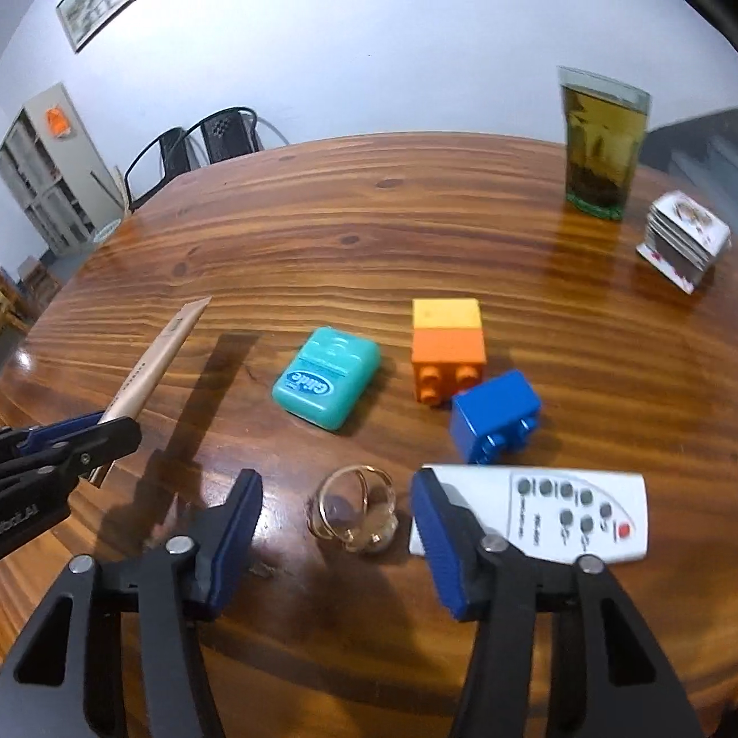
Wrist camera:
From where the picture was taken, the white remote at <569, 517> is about 105 mm away.
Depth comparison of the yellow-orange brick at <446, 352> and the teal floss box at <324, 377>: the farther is the teal floss box.
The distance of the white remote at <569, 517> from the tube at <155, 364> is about 210 mm.
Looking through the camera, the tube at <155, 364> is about 175 mm away.
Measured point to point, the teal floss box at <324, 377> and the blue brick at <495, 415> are 81 mm apart.
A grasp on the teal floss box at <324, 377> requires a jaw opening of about 40 mm.
